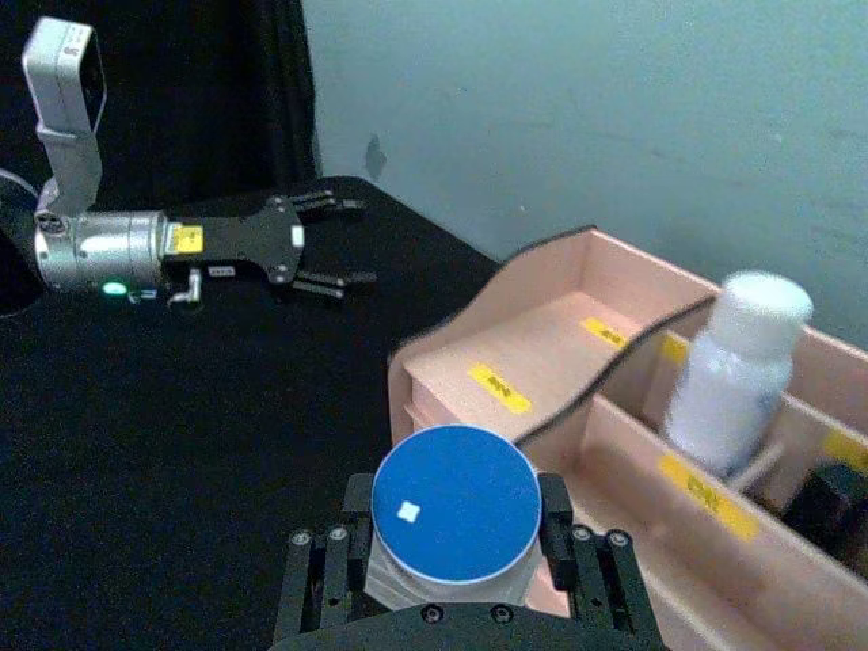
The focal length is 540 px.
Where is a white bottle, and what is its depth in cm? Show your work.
Pixel: (733, 373)
Edges: (695, 459), (779, 275)
Size in the image = √((779 − 695)² + (459 − 275)²) = 202 px
Physical size ≈ 9.6 cm
Depth = focal length × physical size / size in the image = 540 × 9.6 / 202 = 25.7 cm
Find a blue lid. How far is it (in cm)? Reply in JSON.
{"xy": [455, 506], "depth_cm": 14.6}
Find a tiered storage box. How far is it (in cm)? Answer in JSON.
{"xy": [556, 290], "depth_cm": 42.1}
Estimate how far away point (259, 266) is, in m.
0.38
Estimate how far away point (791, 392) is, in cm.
31.8
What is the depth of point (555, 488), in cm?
15.1
